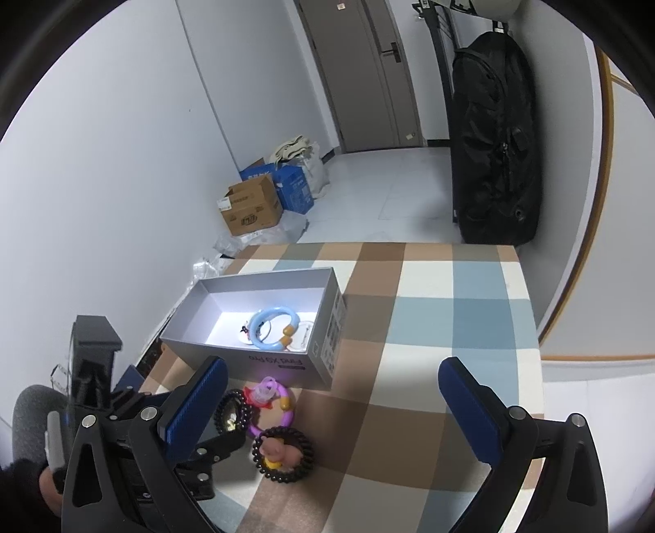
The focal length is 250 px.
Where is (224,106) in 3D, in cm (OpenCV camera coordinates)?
(-61.6, -100.8, 106.8)

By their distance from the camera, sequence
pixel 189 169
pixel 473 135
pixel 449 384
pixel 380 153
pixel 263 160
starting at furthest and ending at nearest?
pixel 380 153 → pixel 263 160 → pixel 189 169 → pixel 473 135 → pixel 449 384

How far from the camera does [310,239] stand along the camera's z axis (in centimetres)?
123.9

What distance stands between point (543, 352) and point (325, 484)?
1.703 ft

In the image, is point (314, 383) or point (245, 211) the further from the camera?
point (245, 211)

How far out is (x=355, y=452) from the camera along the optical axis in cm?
16.2

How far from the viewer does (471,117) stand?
0.970ft

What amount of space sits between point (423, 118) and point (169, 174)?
2.10 metres

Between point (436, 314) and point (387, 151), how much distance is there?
7.487 feet

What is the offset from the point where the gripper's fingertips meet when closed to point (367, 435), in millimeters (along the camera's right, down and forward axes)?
(25, 80, 41)

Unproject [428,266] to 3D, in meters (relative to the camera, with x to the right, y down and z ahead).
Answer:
(0.115, -0.023, 0.292)

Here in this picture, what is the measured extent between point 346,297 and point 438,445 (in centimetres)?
18.7

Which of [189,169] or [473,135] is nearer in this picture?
[473,135]

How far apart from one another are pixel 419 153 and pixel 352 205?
105.5 cm

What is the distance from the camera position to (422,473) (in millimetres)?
135

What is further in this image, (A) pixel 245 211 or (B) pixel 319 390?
(A) pixel 245 211

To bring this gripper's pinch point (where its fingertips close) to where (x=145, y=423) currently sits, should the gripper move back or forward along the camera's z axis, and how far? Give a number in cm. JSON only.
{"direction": "back", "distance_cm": 7.6}

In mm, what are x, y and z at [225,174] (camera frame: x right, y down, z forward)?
(-587, -597, 1185)

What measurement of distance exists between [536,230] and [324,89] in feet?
7.82

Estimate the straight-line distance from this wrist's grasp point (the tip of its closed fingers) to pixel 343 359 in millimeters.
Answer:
107

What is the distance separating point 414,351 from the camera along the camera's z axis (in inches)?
8.48

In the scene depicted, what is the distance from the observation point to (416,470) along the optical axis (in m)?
0.14

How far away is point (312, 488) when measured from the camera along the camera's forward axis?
0.475 ft

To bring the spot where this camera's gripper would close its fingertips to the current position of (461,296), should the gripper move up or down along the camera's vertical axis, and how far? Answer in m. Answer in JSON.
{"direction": "up", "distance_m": 0.025}

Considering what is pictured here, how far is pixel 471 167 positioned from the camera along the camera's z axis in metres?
0.36

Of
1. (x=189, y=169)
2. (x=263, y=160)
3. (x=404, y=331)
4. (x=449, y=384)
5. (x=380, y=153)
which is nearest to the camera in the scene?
(x=449, y=384)

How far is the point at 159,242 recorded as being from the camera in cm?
89.5
